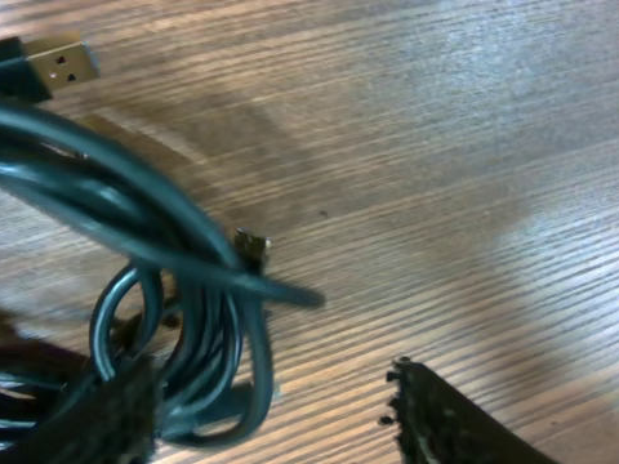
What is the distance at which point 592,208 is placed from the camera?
0.199 meters

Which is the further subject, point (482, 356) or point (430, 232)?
point (482, 356)

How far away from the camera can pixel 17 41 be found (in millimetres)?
108

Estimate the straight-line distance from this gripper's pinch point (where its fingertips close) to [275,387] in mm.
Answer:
93

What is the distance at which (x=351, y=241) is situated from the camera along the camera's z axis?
165 mm

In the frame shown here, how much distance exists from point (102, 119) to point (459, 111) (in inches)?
4.88

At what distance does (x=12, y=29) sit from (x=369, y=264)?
140 mm

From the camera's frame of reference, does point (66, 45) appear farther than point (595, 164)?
No

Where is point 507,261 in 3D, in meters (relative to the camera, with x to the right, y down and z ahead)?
(0.090, 0.013, 0.195)

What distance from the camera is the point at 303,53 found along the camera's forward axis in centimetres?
13.4

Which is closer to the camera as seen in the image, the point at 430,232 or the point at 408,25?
the point at 408,25

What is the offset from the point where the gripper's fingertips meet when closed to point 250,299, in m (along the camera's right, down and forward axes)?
(-0.013, -0.012, 0.038)

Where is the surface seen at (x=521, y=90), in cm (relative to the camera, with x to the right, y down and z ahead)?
(8.1, -5.4, 16.4)

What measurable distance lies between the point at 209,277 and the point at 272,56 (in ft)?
0.235

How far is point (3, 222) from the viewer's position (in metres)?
0.124

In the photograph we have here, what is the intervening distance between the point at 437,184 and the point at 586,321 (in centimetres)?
13.3

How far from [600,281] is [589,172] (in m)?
0.065

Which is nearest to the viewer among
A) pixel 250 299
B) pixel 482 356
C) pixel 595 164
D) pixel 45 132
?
pixel 45 132

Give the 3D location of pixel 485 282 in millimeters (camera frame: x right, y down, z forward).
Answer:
(80, 23, 196)

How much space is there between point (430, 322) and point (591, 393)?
0.142 meters

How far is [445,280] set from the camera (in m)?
0.188

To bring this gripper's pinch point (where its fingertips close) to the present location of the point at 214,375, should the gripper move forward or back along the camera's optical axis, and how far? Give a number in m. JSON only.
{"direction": "forward", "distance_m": 0.050}

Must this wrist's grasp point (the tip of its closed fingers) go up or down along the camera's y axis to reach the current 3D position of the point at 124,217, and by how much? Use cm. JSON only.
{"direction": "up", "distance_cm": 3.8}

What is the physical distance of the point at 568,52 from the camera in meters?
0.164

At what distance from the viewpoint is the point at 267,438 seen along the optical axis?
0.191m

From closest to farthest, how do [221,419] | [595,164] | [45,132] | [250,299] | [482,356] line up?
1. [45,132]
2. [250,299]
3. [221,419]
4. [595,164]
5. [482,356]

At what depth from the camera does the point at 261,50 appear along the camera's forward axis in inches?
5.09
